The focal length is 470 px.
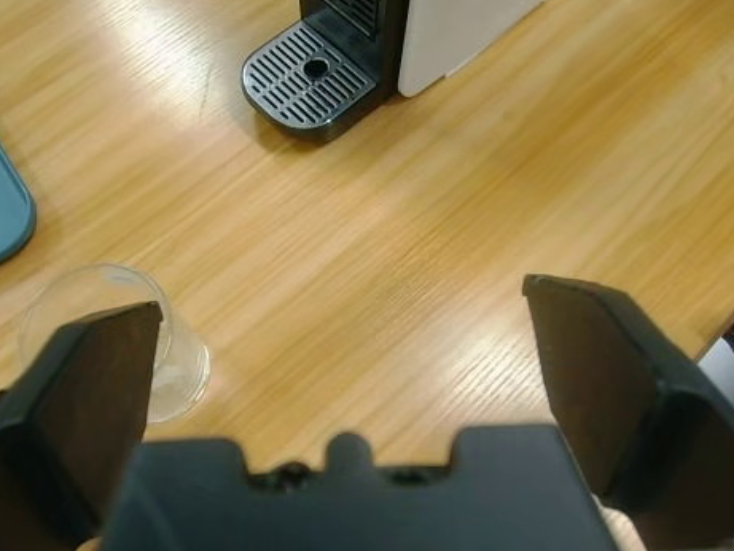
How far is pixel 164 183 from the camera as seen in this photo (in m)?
0.347

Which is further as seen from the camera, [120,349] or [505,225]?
[505,225]

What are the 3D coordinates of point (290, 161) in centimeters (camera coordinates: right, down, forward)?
(-5.7, -8.3, 36.1)

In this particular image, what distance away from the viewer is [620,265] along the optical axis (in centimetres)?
34.4

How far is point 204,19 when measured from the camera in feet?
1.348

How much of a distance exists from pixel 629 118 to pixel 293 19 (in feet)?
0.915

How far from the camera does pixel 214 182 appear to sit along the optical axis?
0.350m

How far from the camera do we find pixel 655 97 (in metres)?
0.407

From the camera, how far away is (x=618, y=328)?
0.085 metres

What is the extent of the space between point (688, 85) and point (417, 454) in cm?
37.0

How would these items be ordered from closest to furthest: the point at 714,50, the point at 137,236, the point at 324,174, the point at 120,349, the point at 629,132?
the point at 120,349 < the point at 137,236 < the point at 324,174 < the point at 629,132 < the point at 714,50

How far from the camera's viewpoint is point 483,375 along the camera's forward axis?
0.305 metres

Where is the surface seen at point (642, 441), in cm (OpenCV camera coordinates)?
(4.5, 2.7, 7.7)

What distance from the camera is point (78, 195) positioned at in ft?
1.108

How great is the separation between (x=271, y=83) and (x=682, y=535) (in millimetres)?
356

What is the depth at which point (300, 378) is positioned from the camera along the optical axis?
11.65 inches

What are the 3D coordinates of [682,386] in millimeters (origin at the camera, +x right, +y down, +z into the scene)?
(48, 17, 73)

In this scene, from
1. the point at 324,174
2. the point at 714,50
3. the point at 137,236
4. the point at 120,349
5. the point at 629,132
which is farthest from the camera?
the point at 714,50

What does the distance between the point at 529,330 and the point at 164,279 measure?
24.8cm

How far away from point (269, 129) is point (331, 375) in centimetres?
19.5

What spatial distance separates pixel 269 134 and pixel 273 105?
0.025m

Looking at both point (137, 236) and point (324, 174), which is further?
point (324, 174)
